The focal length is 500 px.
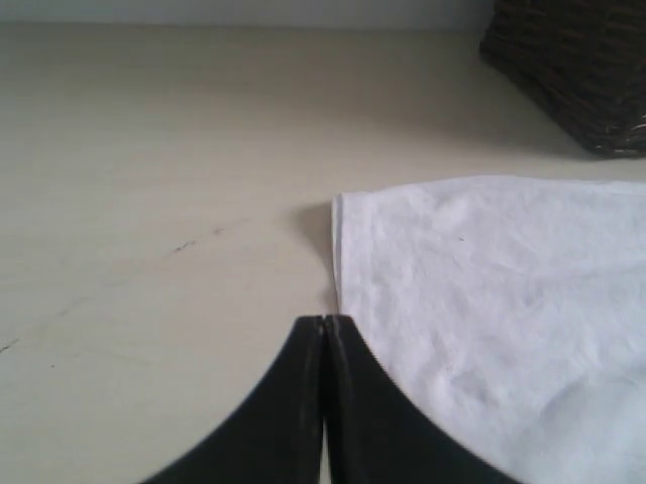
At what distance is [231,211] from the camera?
14.23 inches

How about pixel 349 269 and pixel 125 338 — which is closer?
pixel 125 338

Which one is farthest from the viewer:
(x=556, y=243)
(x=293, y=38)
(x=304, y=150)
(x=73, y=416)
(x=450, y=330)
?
(x=293, y=38)

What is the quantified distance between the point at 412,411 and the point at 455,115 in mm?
444

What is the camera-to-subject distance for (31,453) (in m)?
0.23

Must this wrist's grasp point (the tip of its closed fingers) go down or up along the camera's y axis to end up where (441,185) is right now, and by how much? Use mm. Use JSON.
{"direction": "up", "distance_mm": 59}

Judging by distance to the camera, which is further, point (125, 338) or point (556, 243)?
point (556, 243)

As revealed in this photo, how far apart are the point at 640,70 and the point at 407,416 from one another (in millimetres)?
430

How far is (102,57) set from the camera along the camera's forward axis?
1.663 ft

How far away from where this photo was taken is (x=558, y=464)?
9.67 inches

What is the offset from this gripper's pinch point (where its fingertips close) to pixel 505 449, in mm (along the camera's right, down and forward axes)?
(90, 82, 130)

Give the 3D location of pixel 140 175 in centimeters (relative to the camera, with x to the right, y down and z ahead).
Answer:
(-13.8, -3.3, 38.1)

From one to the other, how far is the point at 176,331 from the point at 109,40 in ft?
1.26

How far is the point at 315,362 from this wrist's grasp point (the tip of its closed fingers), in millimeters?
28

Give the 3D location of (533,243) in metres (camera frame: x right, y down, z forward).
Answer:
(0.150, 0.017, 0.354)

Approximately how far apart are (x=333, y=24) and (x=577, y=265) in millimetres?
406

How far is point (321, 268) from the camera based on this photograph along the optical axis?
0.33m

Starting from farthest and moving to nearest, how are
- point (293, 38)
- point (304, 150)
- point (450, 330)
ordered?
point (293, 38) → point (304, 150) → point (450, 330)

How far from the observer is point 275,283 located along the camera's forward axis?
0.32 m

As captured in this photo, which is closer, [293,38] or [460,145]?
[460,145]

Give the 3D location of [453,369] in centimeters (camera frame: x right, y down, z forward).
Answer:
(7.4, 8.3, 27.8)

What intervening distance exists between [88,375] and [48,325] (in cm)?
4.3

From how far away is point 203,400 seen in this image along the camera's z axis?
25.7 cm

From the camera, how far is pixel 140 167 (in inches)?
15.27

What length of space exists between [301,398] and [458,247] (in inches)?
11.18

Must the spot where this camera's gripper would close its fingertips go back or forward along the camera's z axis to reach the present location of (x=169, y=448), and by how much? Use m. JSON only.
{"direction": "forward", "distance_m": 0.120}

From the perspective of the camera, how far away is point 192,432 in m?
0.25
